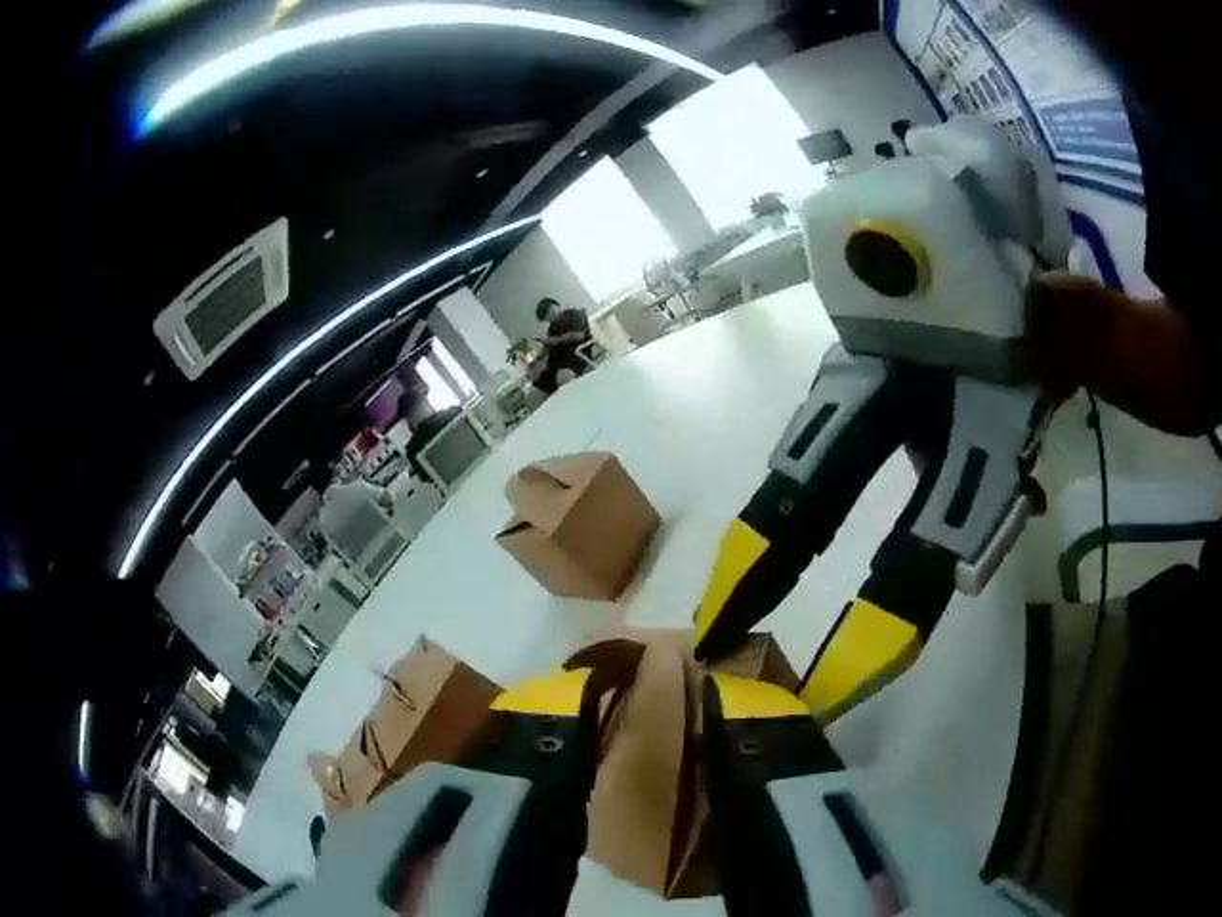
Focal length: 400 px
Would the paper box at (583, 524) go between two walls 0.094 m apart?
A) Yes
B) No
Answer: B)
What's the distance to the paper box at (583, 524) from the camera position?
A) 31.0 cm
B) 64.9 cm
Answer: A)
